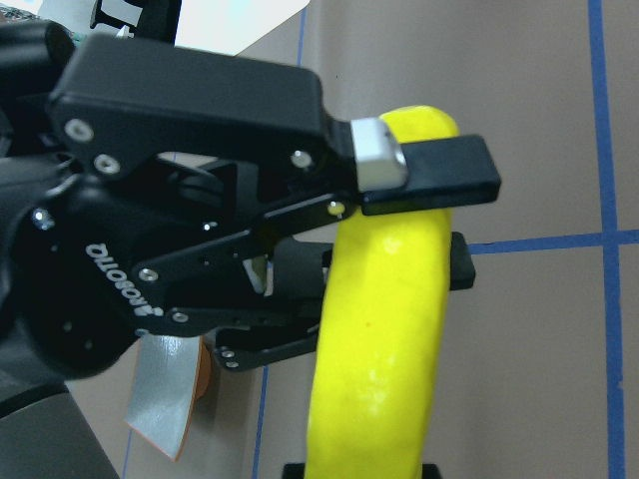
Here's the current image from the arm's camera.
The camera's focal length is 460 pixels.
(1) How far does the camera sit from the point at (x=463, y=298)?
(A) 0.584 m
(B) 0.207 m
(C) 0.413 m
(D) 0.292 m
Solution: C
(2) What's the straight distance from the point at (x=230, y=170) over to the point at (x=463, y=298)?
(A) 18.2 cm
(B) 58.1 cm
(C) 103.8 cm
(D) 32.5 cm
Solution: D
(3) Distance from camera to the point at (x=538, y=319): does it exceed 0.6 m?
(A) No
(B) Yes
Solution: A
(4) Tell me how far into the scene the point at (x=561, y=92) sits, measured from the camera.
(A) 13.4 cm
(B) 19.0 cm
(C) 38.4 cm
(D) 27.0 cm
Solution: C
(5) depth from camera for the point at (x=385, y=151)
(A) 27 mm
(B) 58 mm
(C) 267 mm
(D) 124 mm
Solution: D
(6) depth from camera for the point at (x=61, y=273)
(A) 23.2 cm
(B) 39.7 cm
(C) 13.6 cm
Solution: C
